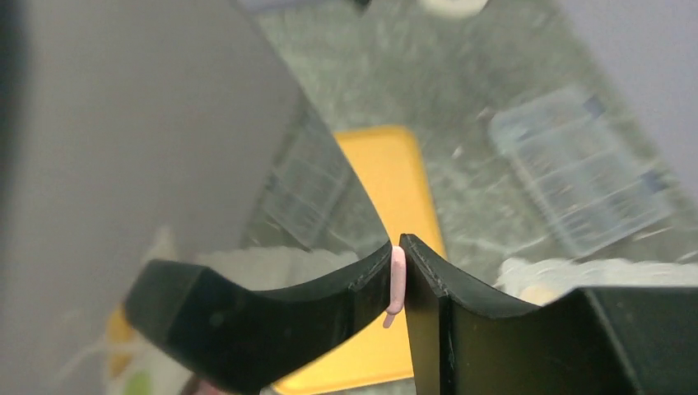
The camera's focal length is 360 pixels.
closest to lens, the spot at column 318, row 290 or the spot at column 627, row 257	The spot at column 318, row 290
3D distance between the spot at column 627, row 257 and the spot at column 318, row 290	50.3 cm
d(the spot at column 465, row 113, the spot at column 567, row 110)	13.1 cm
estimated depth of the spot at column 567, row 110	47.1 cm
farther target (the spot at column 465, row 113, the spot at column 574, row 173)	The spot at column 465, row 113
the spot at column 509, row 187 depth value	47.4 cm
